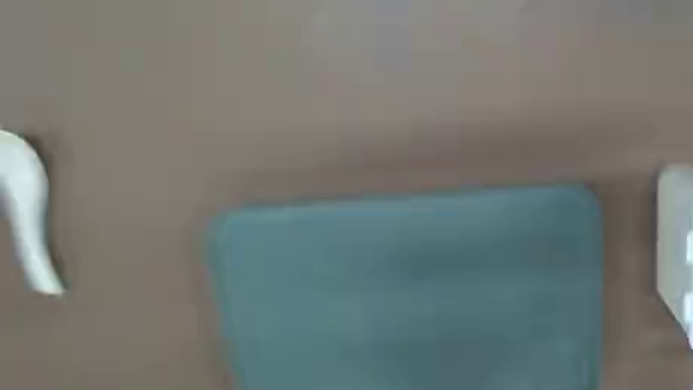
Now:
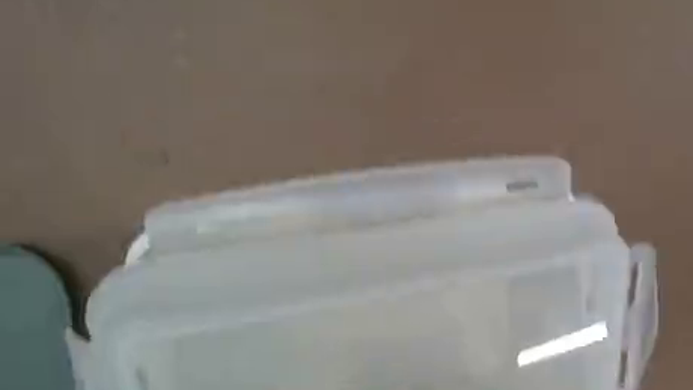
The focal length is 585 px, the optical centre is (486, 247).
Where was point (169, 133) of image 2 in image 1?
[660, 111]
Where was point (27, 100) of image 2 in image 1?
[587, 93]
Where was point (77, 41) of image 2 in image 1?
[618, 54]
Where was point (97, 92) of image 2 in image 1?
[624, 86]
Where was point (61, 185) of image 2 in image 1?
[596, 146]
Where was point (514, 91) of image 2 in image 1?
out of view
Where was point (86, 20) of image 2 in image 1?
[625, 40]
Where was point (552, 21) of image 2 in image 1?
out of view
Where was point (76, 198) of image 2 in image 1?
[603, 154]
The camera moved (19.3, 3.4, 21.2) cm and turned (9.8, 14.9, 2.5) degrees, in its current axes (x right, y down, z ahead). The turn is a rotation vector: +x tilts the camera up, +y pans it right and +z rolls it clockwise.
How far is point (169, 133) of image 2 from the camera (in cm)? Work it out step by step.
In image 1: (660, 111)
Lens distortion: small
Corrected for the turn = (660, 111) rotated by (-9.8, -14.9, -2.5) degrees = (497, 213)
Disparity in x = 497 - 169 = 328 px
Pixels from centre = 497 - 486 = 11 px
Depth = (focal length * move right - pixels from centre * move ahead) / disparity = (585 * 19.3 - 11 * 21.2) / 328 = (11290.5 - 233.2) / 328 = 11057.3 / 328 = 33.7 cm
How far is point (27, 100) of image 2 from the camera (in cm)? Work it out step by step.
In image 1: (587, 93)
Lens distortion: small
Corrected for the turn = (587, 93) rotated by (-9.8, -14.9, -2.5) degrees = (428, 197)
Disparity in x = 428 - 27 = 401 px
Pixels from centre = 428 - 486 = -58 px
Depth = (focal length * move right - pixels from centre * move ahead) / disparity = (585 * 19.3 - (-58) * 21.2) / 401 = (11290.5 - (-1229.6)) / 401 = 12520.1 / 401 = 31.2 cm
